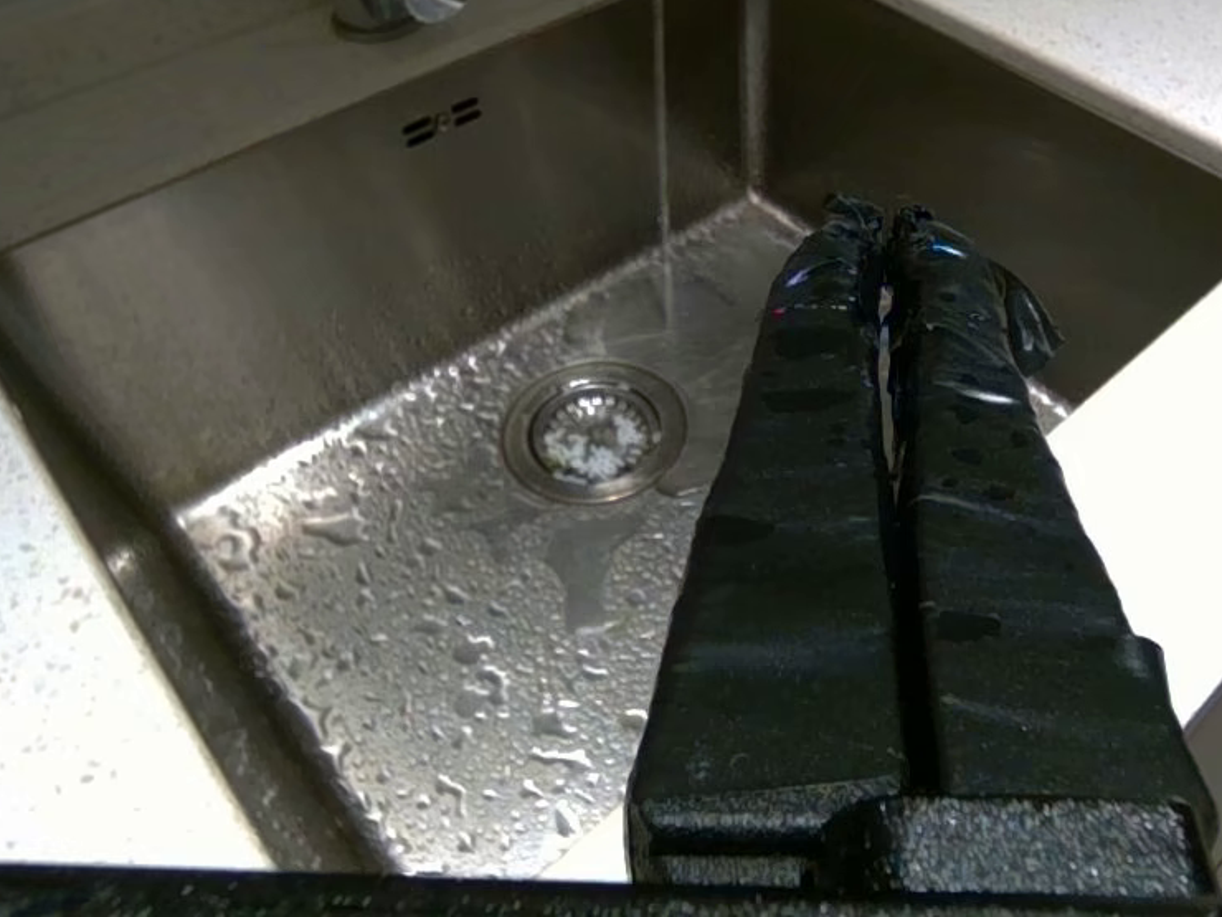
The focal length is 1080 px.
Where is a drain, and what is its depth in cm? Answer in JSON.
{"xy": [595, 423], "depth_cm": 68.6}
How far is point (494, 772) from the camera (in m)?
0.533
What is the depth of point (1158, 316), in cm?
61.4
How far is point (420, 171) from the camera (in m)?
0.625
